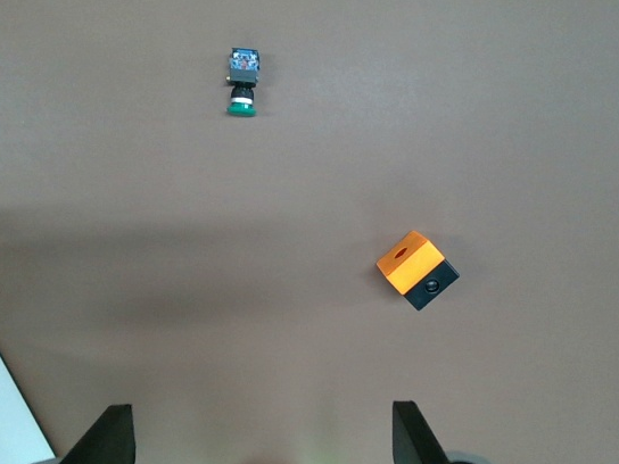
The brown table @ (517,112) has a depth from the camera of 608 millimeters.
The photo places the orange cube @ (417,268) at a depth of 565 millimeters.
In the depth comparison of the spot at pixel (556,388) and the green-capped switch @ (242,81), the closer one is the green-capped switch @ (242,81).
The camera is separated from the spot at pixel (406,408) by 138 millimeters.
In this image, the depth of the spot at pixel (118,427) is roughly 132 millimeters.
